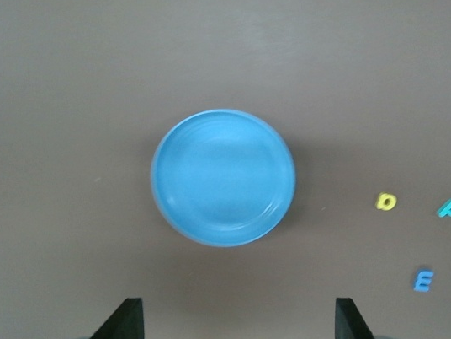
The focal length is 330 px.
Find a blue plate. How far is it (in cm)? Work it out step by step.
Location: (223, 173)
Opposite edges: (173, 127), (272, 227)
Span in the image = √((272 - 173)² + (227 - 127)²) = 141 px
Physical span ≈ 19.6 cm
Depth = focal length · physical span / span in the image = 330 · 19.6 / 141 = 45.9 cm
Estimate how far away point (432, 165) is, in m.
0.476
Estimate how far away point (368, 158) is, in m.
0.472
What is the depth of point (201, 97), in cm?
44.5
